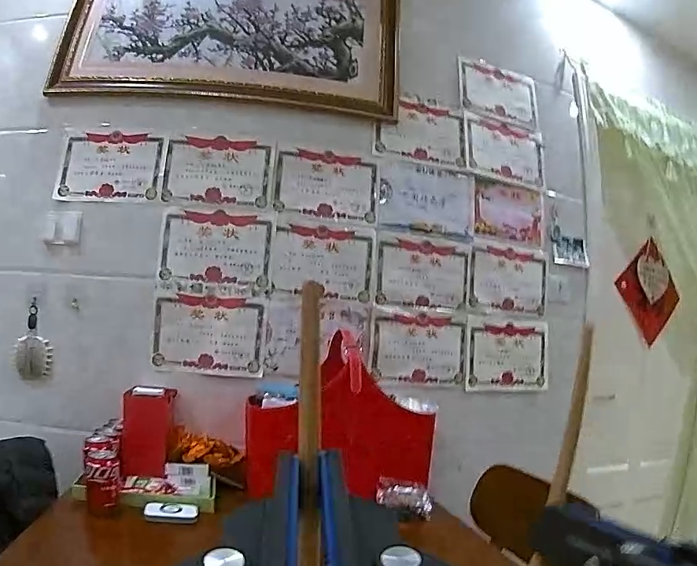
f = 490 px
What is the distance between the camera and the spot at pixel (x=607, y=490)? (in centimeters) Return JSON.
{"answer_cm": 154.9}

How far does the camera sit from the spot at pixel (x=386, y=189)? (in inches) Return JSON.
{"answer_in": 51.0}

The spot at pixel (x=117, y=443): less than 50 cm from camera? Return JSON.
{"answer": false}

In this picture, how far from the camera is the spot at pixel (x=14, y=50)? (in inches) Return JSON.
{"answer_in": 41.8}

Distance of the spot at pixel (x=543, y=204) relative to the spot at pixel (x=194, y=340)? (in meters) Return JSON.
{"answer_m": 1.104}

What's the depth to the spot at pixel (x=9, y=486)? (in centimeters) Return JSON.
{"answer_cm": 66.2}

